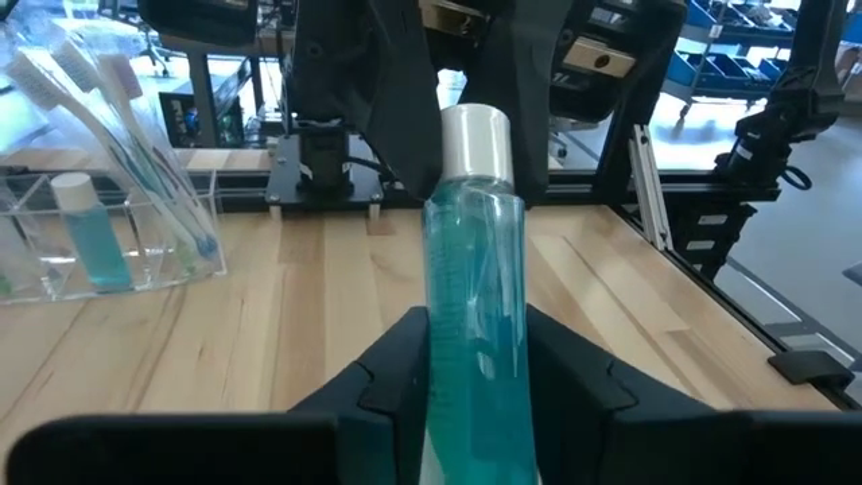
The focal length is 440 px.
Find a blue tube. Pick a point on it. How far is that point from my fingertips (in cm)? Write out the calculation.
Where the fingertips would meet: at (474, 322), depth ≈ 11.0 cm
Blue tube: at (474, 310), depth ≈ 9.1 cm
Ahead = object depth − fingertip depth = 9.1 − 11.0 = -1.9 cm
Right of the fingertips ≈ -0.2 cm
Down from the fingertips ≈ -0.6 cm
Straight-line distance = √(ahead² + right² + down²) = √((-1.9)² + (-0.2)² + (-0.6)²) = 2.0 cm
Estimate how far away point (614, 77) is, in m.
0.186
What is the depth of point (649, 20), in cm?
17.8
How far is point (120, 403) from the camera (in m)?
0.268
